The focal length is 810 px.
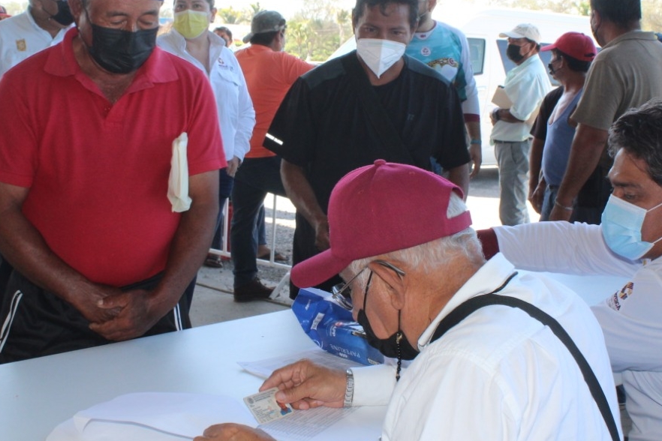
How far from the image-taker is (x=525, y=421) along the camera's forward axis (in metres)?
1.10

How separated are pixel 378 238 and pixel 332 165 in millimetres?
1753

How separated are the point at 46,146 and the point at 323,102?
1.15 metres

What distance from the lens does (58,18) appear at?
3.03 meters

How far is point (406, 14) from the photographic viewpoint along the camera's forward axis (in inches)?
117

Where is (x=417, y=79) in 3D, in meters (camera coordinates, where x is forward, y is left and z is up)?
(3.02, -0.32, 0.52)

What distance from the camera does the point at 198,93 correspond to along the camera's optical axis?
236 cm

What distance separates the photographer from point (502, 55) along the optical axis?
1030 cm

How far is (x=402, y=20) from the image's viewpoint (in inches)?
117

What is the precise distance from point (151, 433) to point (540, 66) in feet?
18.9

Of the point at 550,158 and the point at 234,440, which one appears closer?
the point at 234,440

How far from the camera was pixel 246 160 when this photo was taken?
5.45m

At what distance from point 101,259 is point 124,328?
0.66 ft

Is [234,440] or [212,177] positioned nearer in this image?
[234,440]

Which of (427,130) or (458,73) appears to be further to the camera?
(458,73)

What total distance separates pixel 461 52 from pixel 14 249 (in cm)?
307

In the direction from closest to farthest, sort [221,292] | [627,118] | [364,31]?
[627,118] < [364,31] < [221,292]

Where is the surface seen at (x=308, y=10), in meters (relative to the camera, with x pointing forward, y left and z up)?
(53.35, 1.51, 13.89)

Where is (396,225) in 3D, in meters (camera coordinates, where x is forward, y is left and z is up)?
(1.26, -0.10, -0.01)

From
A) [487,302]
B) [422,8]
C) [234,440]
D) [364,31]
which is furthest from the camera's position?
[422,8]

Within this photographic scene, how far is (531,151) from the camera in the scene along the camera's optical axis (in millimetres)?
5248

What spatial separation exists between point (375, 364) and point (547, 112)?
132 inches

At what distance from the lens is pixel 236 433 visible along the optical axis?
1.45 meters
